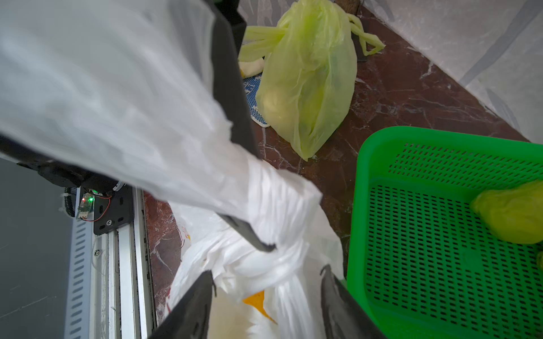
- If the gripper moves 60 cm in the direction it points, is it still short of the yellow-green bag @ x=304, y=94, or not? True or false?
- false
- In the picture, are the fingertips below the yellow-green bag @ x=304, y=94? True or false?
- true
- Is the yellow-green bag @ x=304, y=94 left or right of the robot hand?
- right
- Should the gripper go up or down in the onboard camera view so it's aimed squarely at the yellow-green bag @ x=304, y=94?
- up
